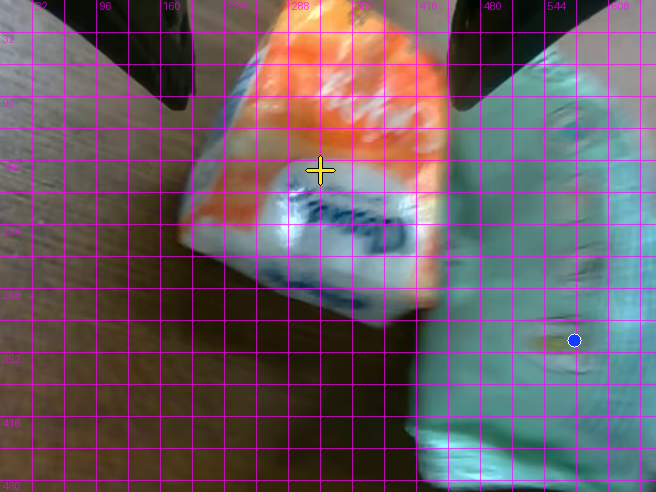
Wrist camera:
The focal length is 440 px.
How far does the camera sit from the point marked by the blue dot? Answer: Approximately 86 millimeters
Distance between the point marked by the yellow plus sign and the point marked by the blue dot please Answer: Approximately 60 millimeters
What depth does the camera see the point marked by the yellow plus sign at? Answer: Approximately 90 millimeters
